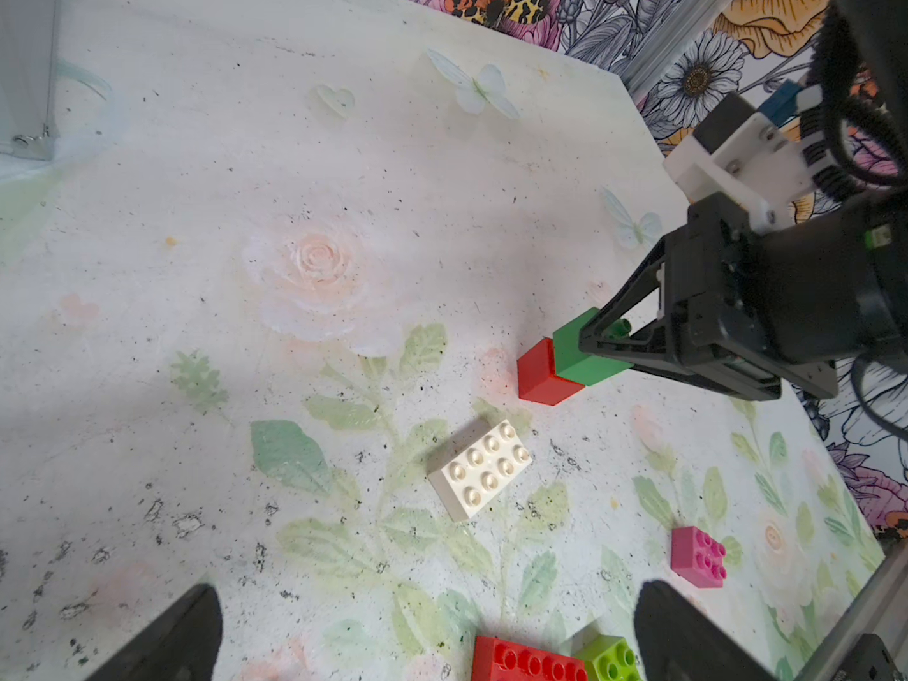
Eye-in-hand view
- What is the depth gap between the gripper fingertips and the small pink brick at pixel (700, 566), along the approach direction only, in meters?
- 0.160 meters
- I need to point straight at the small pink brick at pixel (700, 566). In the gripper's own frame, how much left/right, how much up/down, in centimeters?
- Right 19.9 centimeters; down 18.1 centimeters
